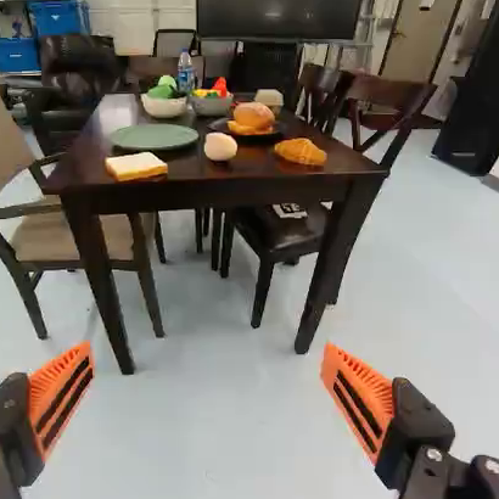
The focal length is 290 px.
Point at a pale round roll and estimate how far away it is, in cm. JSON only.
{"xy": [254, 116], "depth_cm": 85.4}
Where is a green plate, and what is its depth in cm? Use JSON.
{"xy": [139, 138], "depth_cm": 81.8}
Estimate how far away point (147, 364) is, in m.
1.100
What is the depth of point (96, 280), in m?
0.775
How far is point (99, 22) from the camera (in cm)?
340.2
